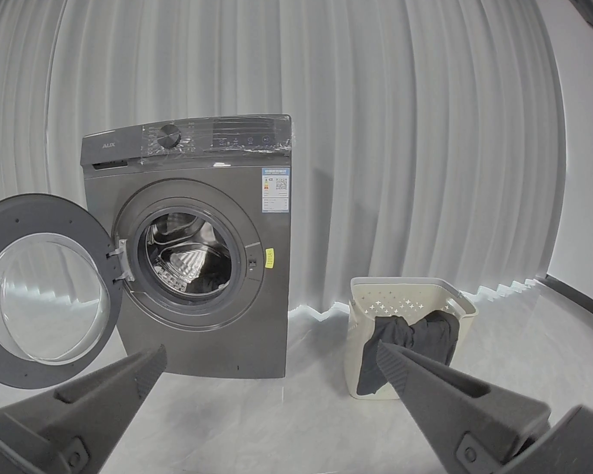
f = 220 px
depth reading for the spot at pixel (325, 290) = 110.0 cm
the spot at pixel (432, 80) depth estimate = 86.9 cm
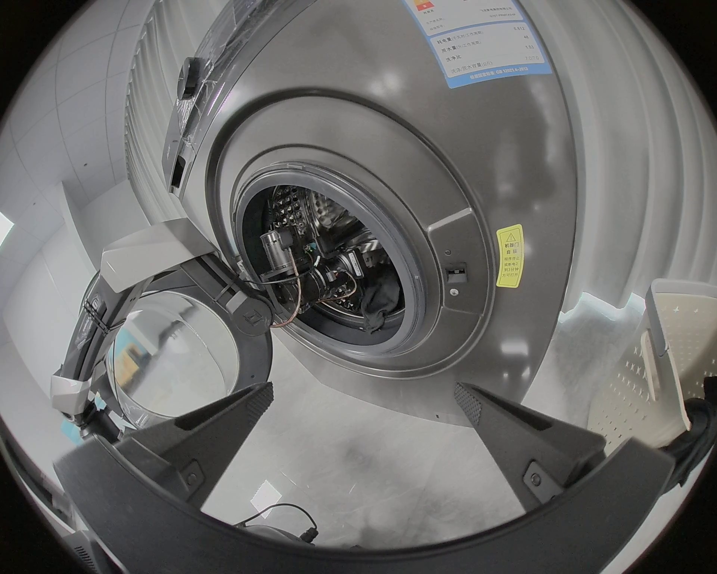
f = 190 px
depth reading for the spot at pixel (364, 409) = 54.5 cm
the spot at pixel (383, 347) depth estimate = 30.1 cm
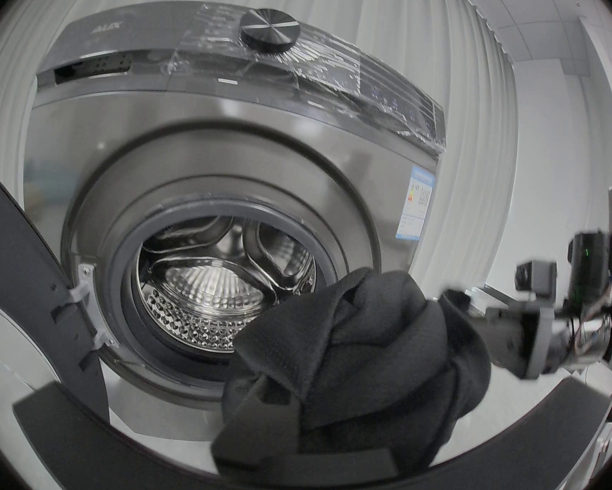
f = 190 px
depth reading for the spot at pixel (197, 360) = 28.4 cm
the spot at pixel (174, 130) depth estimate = 13.4 cm
